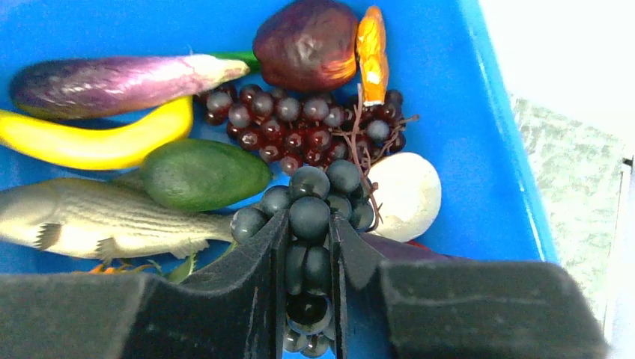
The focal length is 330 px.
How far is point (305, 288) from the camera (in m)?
0.13
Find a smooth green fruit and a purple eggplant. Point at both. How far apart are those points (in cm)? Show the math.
Smooth green fruit: at (201, 175), depth ~ 23.9 cm
Purple eggplant: at (73, 89), depth ~ 22.7 cm
Gap across the image ~ 10.6 cm
Depth gap = 23.9 - 22.7 = 1.2 cm
Total distance = sqrt(gap across the image**2 + depth gap**2) = sqrt(10.6**2 + 1.2**2) = 10.7 cm
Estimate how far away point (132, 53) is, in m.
0.25
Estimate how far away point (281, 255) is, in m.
0.09
